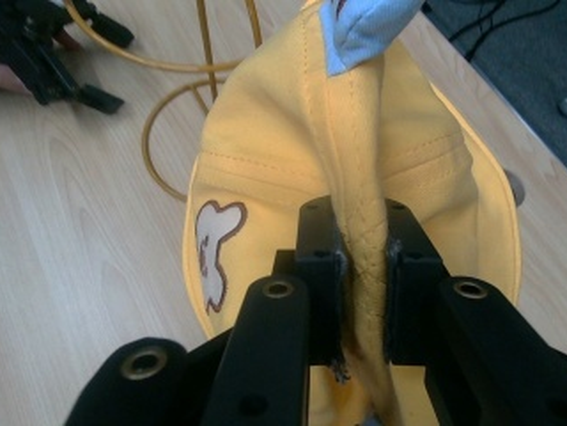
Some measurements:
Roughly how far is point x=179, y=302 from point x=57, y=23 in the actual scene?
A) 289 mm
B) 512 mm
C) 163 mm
A) 289 mm
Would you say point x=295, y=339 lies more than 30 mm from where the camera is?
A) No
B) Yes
B) Yes
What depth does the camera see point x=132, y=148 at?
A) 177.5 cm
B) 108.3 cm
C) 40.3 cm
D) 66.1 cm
C) 40.3 cm
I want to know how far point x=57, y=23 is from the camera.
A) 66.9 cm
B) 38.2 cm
B) 38.2 cm
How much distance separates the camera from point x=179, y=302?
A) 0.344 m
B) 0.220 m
A) 0.344 m
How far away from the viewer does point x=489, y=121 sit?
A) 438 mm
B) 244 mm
A) 438 mm
